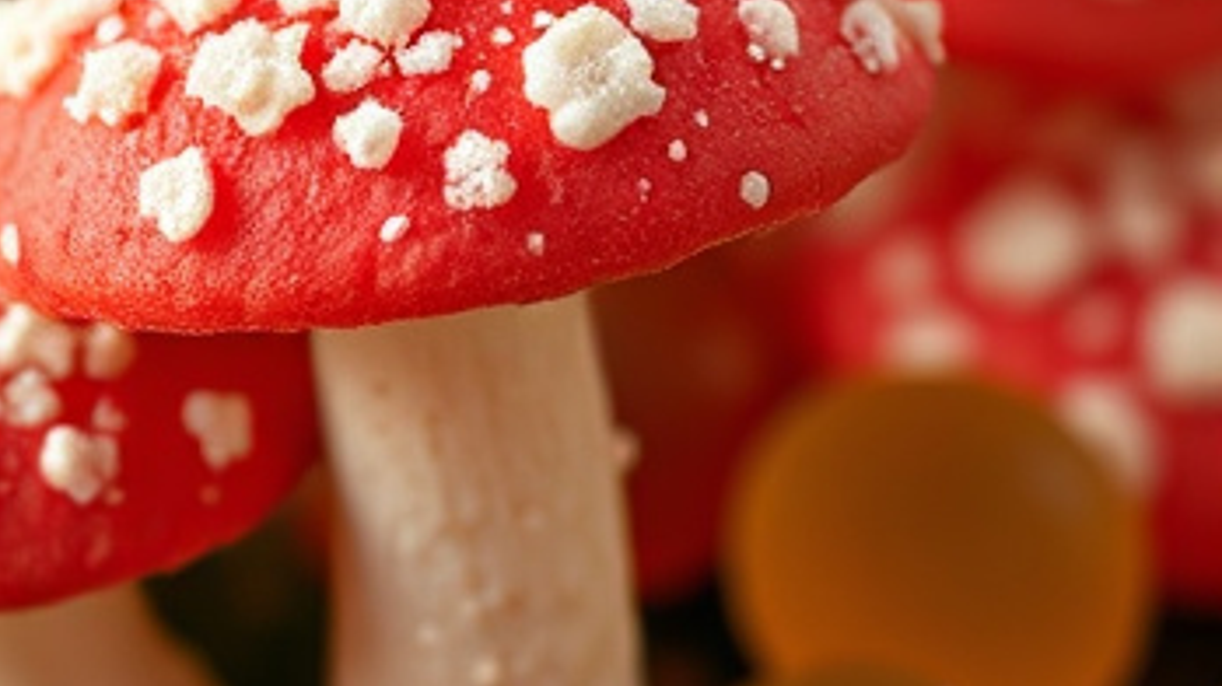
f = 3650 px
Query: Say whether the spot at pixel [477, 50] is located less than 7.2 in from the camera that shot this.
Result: yes
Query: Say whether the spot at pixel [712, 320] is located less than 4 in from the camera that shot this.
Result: no
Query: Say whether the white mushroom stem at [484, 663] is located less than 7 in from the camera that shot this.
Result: yes
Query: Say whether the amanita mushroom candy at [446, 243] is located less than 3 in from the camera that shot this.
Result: no
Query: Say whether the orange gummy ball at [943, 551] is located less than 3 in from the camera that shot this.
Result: no
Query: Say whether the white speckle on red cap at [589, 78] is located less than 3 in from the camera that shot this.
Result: no
